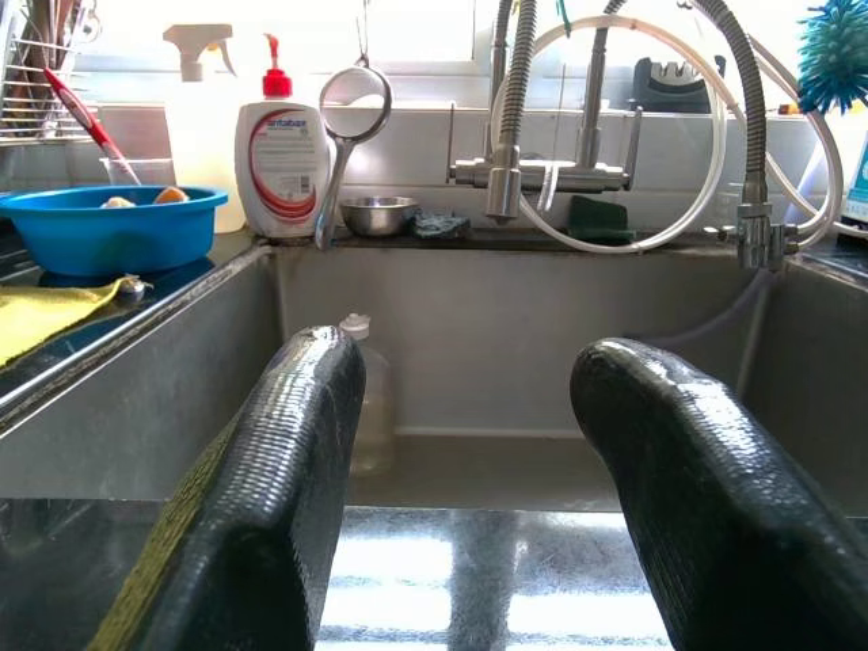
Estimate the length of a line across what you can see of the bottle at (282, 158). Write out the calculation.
Physical size ≈ 16.0 cm
Endpoints: (282, 71), (282, 236)
Size in the image = 236 − 71 = 165 px
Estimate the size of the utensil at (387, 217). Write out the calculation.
Physical size ≈ 7.2 cm
Endpoints: (343, 217), (412, 217)
Size in the image = 412 − 343 = 69 px
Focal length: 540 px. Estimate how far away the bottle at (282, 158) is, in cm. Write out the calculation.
Depth = focal length × physical size / size in the image = 540 × 16.0 / 165 = 52.4 cm
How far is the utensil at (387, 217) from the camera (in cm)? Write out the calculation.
Depth = focal length × physical size / size in the image = 540 × 7.2 / 69 = 56.3 cm
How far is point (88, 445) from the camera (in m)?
0.27
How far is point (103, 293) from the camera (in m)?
0.36
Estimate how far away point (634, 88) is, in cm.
61.4
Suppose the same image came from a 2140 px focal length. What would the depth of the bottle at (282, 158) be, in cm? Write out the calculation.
Depth = focal length × physical size / size in the image = 2140 × 16.0 / 165 = 207.5 cm
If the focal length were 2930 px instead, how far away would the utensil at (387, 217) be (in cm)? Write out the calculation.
Depth = focal length × physical size / size in the image = 2930 × 7.2 / 69 = 305.7 cm
